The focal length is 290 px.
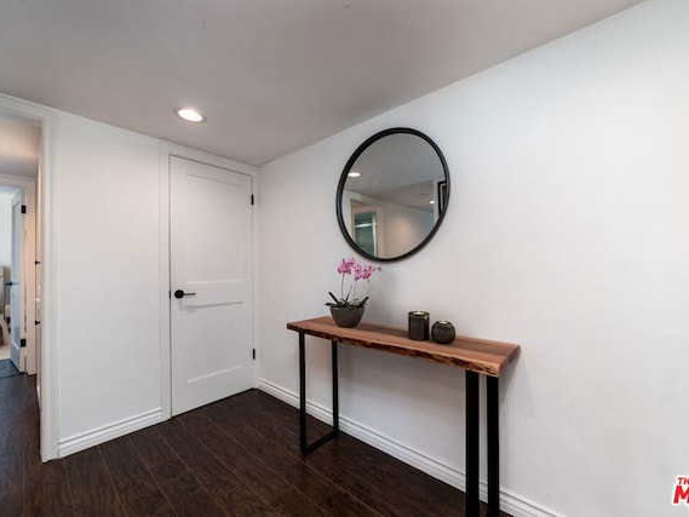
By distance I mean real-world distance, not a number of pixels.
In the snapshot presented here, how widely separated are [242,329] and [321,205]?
1453 millimetres

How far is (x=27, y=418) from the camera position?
2245 mm

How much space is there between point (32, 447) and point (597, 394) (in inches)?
127

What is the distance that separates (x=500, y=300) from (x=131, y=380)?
98.6 inches

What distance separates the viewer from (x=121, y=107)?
179 cm

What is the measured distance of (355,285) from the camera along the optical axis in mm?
2069

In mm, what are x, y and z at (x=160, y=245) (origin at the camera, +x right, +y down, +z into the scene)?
(-1438, -103, 2250)

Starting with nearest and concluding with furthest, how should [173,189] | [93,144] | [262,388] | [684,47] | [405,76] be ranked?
[684,47] < [405,76] < [93,144] < [173,189] < [262,388]

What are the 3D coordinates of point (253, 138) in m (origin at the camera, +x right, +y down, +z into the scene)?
(-0.71, -0.93, 2.24)

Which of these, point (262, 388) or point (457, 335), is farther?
point (262, 388)

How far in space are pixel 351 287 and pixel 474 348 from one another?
37.5 inches

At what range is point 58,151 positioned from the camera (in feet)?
5.98

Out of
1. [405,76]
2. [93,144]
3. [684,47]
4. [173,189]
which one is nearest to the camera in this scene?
[684,47]

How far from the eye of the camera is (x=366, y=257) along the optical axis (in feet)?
6.48

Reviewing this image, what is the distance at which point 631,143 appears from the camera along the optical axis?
1129 mm

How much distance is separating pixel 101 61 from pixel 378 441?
103 inches

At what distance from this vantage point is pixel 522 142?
1387mm

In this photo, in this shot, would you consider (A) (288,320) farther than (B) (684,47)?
Yes

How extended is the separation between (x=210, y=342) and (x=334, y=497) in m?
1.62

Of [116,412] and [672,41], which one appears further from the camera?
[116,412]

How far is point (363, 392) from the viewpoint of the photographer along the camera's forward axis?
1998mm

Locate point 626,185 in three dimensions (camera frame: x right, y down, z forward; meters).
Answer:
(1.10, -0.28, 1.14)

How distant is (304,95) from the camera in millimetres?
1682
